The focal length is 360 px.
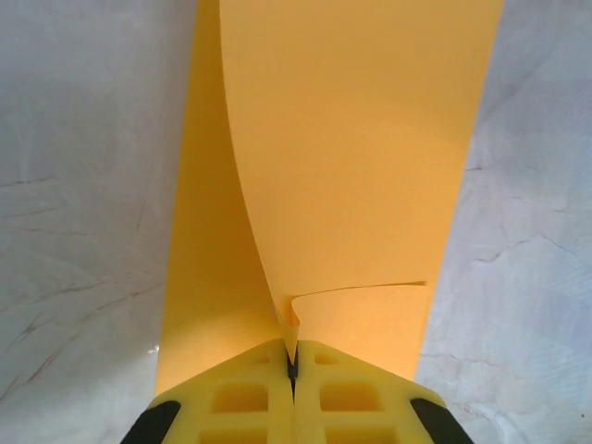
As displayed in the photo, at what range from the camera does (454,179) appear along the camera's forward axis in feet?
0.51

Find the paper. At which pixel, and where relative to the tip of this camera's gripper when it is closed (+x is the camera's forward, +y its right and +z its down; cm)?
(351,166), offset (3.1, 2.0, -5.4)

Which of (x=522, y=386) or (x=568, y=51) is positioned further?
(x=522, y=386)

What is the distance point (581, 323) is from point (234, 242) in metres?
0.31

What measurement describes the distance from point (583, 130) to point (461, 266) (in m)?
0.13

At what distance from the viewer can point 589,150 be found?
22.5 centimetres

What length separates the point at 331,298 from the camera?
13.0 cm

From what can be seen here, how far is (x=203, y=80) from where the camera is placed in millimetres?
91

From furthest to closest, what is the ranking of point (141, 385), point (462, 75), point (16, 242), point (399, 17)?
point (462, 75) → point (399, 17) → point (141, 385) → point (16, 242)

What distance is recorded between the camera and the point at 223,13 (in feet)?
0.29

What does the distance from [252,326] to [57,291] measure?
0.05 metres

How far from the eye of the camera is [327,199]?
0.397 ft

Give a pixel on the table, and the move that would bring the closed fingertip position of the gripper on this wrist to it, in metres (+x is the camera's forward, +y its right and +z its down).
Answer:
(83, 231), offset (-0.010, -0.048, -0.033)

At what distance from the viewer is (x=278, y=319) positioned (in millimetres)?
118

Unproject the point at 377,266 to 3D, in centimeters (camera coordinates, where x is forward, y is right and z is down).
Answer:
(14.1, 3.4, 1.7)

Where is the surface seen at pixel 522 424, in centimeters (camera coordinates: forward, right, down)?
(26.0, 16.7, 14.5)

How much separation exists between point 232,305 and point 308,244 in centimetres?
3.1

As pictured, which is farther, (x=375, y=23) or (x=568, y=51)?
(x=568, y=51)

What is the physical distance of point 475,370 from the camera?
202mm
